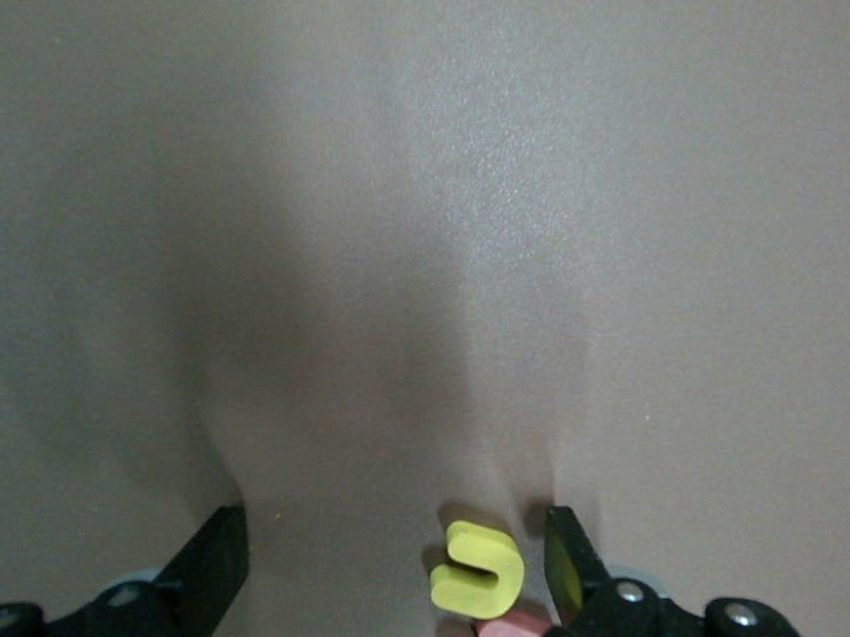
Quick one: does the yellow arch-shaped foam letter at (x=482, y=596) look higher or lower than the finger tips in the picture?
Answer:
lower
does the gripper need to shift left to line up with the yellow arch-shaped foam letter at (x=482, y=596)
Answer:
no
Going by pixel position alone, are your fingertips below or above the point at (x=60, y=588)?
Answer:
above
